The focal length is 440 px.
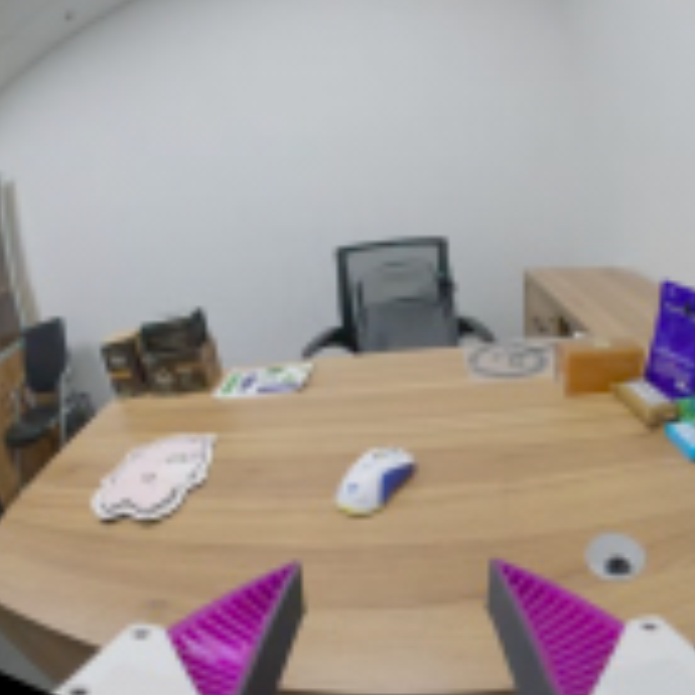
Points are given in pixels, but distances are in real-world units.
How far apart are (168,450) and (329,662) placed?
498 mm

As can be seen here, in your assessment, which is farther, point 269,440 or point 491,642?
point 269,440

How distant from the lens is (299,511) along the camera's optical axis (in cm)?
51.7

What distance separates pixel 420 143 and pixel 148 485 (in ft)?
5.803

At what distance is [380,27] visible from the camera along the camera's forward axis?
1638mm

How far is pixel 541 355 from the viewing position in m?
0.839

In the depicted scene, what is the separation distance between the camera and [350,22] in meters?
1.643

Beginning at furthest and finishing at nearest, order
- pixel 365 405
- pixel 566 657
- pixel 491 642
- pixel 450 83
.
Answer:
pixel 450 83 → pixel 365 405 → pixel 491 642 → pixel 566 657

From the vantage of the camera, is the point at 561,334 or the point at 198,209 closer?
the point at 561,334

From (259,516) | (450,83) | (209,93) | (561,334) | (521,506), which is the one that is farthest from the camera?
(209,93)

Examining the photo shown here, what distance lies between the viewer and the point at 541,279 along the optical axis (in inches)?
56.60

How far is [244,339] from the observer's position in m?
2.242

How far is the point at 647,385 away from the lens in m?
0.604

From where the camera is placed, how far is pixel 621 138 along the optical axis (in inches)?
54.09

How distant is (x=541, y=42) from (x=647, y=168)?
2.883 ft

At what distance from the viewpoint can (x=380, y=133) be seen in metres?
1.826

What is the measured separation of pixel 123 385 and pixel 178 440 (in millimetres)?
342

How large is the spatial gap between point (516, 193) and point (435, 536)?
178.8cm

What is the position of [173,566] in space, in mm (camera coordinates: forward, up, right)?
(446, -251, -212)

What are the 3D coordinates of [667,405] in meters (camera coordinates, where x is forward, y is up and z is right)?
(0.534, -0.075, 0.481)

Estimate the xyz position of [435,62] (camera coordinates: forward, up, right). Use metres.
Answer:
(1.669, 1.316, 0.363)

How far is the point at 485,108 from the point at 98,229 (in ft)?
6.824

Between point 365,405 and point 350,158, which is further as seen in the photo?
point 350,158
